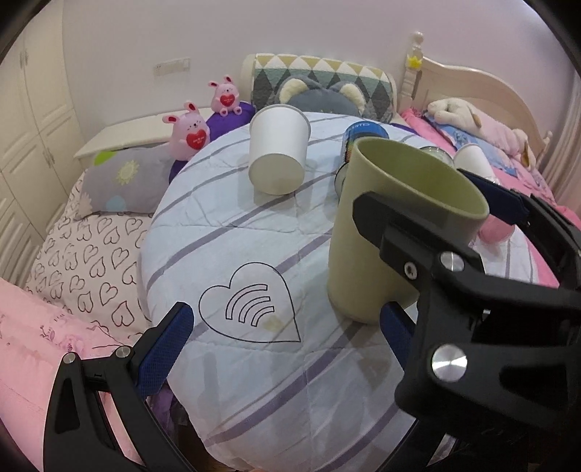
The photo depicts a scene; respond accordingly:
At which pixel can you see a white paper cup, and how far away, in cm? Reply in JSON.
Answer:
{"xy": [277, 148], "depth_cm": 18.7}

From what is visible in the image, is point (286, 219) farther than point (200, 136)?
No

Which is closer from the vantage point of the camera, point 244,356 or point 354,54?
point 244,356

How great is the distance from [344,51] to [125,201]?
4.000ft

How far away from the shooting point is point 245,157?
0.860ft

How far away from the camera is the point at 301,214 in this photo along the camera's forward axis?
0.204 m

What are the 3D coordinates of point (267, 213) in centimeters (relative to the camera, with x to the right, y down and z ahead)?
(-2.0, -2.0, 20.1)

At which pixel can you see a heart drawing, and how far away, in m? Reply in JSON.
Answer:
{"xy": [250, 309], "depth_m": 0.141}

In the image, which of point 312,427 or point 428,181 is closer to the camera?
point 312,427

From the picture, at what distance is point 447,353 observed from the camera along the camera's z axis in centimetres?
3.0

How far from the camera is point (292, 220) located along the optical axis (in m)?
0.198

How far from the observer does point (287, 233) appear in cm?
18.8

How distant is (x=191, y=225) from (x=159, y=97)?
4.308 ft

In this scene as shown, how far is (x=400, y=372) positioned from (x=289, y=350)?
7.7 cm

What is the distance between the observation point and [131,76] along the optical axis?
2.674ft

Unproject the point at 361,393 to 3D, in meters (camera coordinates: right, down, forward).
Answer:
(0.044, 0.096, 0.108)

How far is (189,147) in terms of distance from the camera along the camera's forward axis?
474mm

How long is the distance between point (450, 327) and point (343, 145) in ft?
0.772

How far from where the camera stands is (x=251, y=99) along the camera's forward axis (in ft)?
2.788
